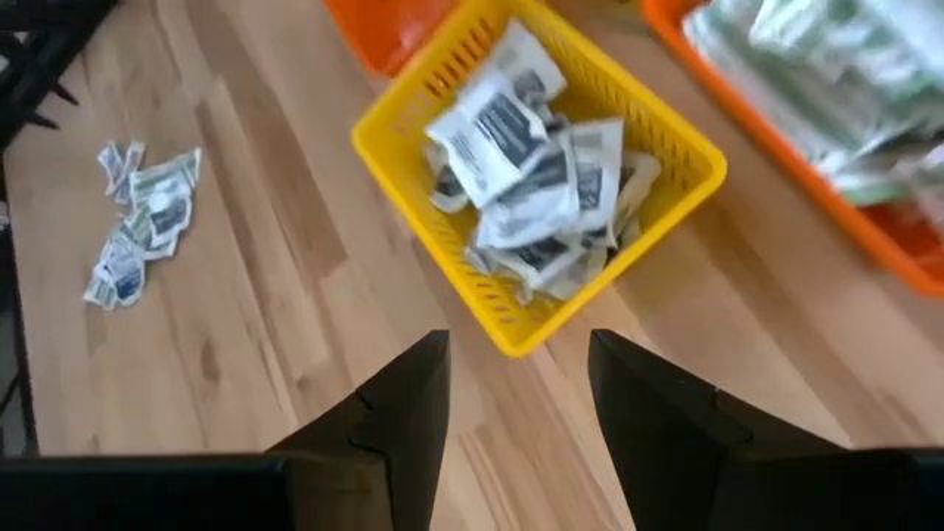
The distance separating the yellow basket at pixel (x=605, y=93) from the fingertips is 153 mm.
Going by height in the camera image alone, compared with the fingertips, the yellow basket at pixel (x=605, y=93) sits higher.
